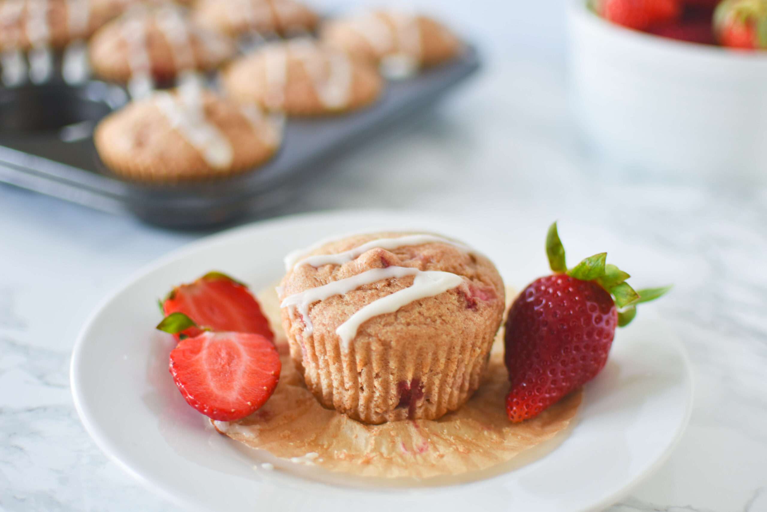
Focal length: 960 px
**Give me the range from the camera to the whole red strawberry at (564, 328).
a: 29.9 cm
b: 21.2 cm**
a: 29.9 cm

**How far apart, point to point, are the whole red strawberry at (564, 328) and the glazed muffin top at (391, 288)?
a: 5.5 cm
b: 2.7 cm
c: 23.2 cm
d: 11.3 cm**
a: 5.5 cm

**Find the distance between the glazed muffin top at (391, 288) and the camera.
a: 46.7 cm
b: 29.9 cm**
b: 29.9 cm

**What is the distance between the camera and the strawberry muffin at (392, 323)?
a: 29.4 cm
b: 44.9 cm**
a: 29.4 cm

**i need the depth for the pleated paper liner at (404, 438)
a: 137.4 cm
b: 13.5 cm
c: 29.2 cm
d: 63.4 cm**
c: 29.2 cm

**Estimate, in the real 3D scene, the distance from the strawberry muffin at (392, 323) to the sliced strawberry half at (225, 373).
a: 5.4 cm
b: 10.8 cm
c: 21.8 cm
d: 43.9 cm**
a: 5.4 cm

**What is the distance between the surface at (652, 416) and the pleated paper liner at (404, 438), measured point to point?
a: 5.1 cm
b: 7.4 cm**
b: 7.4 cm

